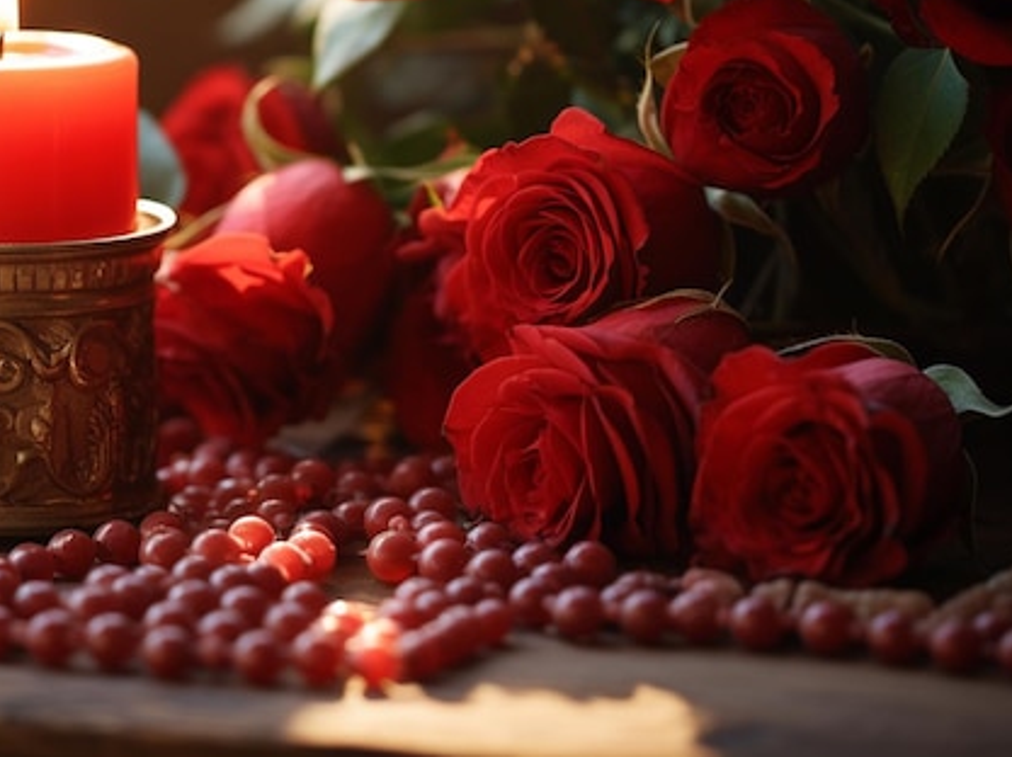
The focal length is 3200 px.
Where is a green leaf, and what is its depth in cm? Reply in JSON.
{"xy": [916, 117], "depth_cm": 76.9}
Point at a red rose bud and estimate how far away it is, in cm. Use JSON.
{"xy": [823, 464], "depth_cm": 71.8}
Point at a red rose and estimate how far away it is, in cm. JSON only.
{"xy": [593, 425], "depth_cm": 74.5}
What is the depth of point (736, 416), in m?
0.724
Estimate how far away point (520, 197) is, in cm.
77.5
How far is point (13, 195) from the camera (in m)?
0.777
